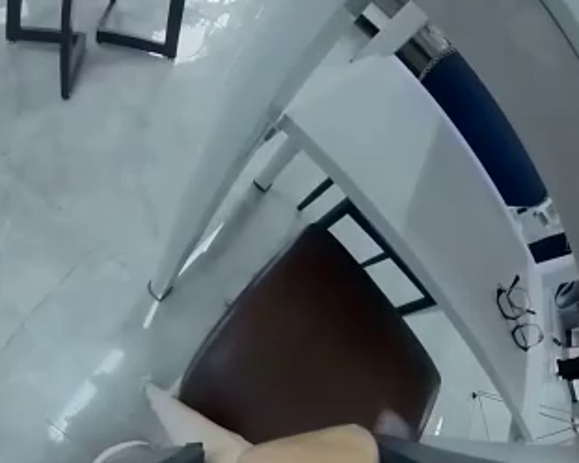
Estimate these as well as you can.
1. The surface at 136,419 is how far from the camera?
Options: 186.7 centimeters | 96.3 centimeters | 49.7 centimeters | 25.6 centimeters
49.7 centimeters
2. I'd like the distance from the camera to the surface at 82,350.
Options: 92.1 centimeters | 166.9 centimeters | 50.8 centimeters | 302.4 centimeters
50.8 centimeters
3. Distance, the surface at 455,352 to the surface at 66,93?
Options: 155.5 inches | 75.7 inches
75.7 inches
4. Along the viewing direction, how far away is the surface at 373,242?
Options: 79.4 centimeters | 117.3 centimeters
117.3 centimeters
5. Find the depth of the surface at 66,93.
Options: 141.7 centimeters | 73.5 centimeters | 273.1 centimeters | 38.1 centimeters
73.5 centimeters
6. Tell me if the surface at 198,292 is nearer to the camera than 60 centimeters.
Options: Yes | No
No
